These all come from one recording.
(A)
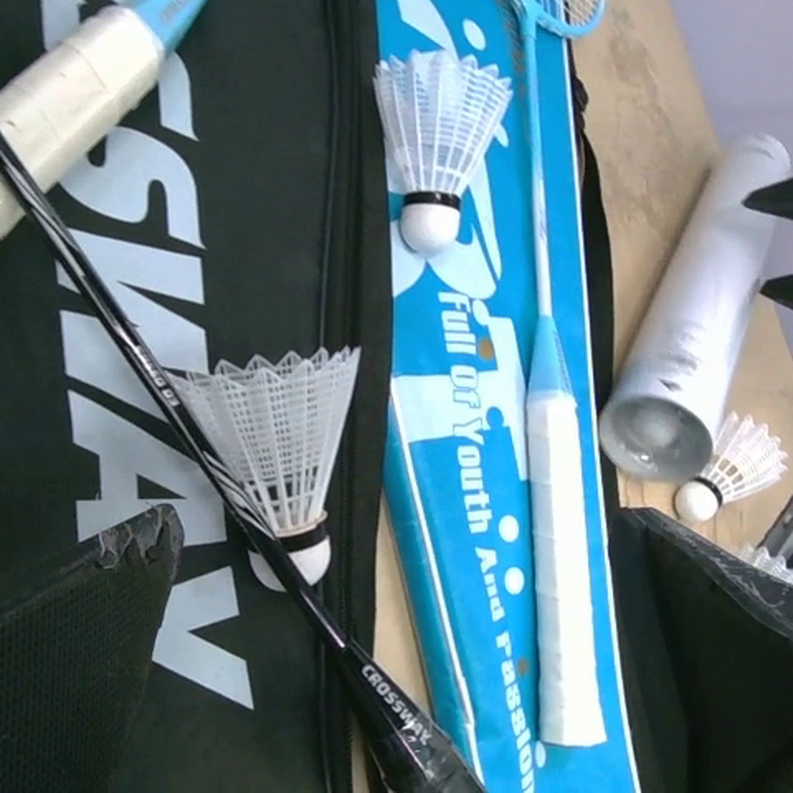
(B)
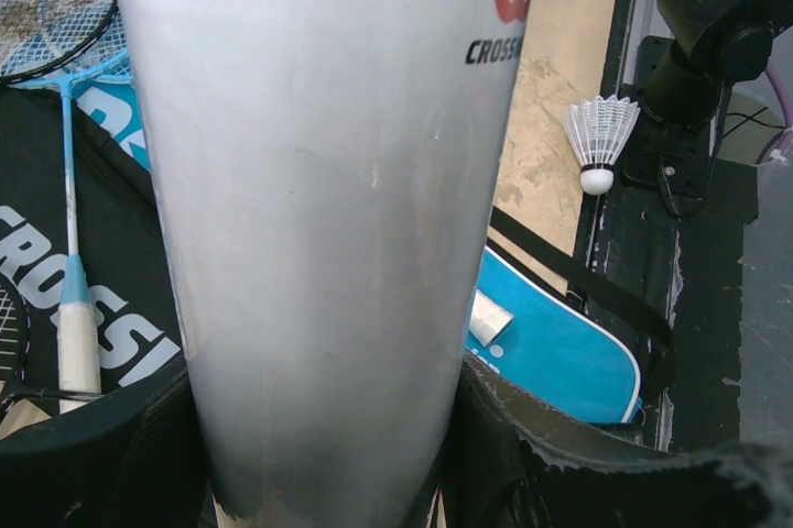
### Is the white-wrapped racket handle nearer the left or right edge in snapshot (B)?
left

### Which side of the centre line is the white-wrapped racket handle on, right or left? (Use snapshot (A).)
right

